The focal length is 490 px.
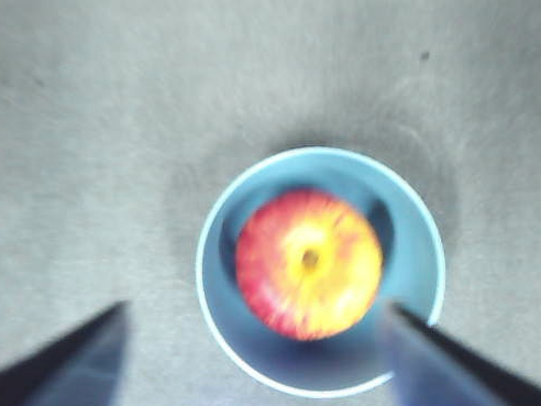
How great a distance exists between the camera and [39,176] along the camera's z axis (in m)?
0.331

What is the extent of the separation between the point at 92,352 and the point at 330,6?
0.273 m

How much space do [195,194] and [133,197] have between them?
4.1 centimetres

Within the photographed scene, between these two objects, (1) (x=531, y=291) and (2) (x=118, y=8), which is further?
(2) (x=118, y=8)

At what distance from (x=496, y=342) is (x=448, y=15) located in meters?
0.191

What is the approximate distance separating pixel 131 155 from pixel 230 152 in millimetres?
66

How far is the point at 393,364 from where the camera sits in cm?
11.6

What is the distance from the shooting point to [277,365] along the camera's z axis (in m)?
0.254

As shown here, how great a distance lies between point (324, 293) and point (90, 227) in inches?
6.77

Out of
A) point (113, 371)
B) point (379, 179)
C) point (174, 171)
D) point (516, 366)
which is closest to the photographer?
point (113, 371)

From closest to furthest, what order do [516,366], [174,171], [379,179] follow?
[379,179] < [516,366] < [174,171]

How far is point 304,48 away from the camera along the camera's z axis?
0.312 m

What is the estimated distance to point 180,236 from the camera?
0.313 meters

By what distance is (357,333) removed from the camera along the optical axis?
26.9 cm

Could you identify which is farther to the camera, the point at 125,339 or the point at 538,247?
the point at 538,247

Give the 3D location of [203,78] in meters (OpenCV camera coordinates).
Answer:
(-0.043, -0.080, 0.320)

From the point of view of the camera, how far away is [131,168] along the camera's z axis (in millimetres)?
322

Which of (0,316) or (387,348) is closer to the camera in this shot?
(387,348)

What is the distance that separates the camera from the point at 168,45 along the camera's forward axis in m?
0.326

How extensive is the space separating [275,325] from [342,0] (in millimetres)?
203

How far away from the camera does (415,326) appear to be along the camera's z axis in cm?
11.4

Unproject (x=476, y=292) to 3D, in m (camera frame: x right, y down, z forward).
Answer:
(0.117, 0.051, 0.284)

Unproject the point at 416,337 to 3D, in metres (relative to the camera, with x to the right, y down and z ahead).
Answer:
(0.031, 0.029, 0.107)
